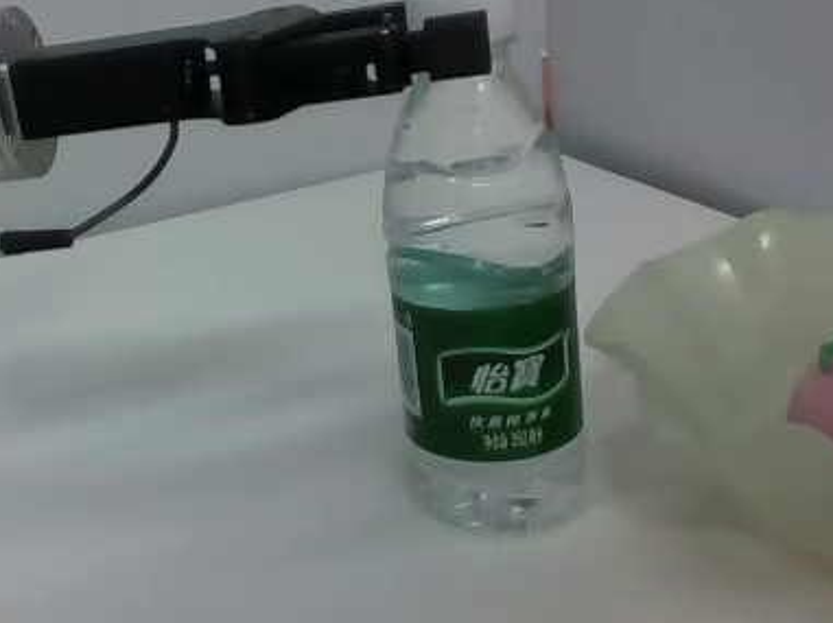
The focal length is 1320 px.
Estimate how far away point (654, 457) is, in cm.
47.3
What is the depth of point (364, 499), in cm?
47.2
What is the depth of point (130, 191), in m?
0.79
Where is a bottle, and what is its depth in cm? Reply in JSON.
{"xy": [477, 208], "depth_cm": 39.9}
